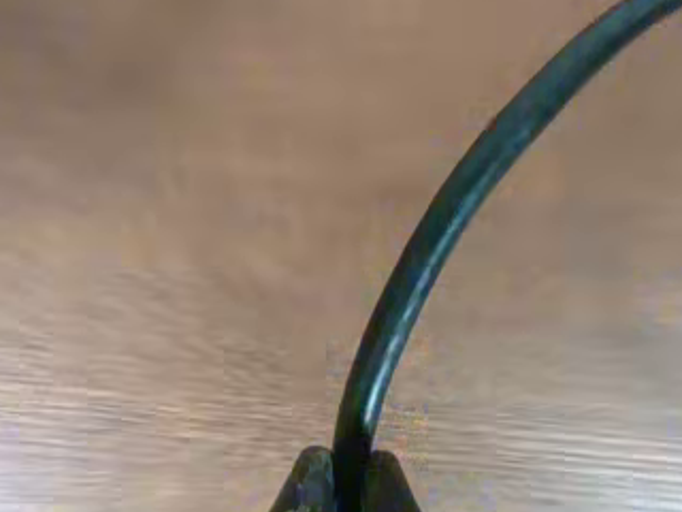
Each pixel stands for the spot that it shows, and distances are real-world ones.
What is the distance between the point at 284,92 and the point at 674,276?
0.343 feet

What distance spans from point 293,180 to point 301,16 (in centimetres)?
3.9

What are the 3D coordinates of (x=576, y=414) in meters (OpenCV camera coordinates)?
(0.058, 0.039, 0.169)

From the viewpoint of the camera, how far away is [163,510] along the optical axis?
6.82 inches

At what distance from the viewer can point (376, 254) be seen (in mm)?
167

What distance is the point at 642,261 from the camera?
166 millimetres

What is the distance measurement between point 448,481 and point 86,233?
0.351ft

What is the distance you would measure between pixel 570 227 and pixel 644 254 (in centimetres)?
2.0

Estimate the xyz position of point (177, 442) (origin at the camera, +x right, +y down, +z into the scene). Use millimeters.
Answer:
(-40, 46, 172)

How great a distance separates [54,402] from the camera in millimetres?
172

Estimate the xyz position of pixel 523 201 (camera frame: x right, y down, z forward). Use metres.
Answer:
(0.044, -0.013, 0.165)

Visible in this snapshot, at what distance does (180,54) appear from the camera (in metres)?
0.17

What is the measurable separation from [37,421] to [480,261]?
115mm

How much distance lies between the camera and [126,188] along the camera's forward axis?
0.17 meters

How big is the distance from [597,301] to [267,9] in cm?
10.6

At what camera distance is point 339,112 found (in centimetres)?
16.5

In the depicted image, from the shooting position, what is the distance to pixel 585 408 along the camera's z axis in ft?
0.55

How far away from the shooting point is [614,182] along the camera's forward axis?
0.17m
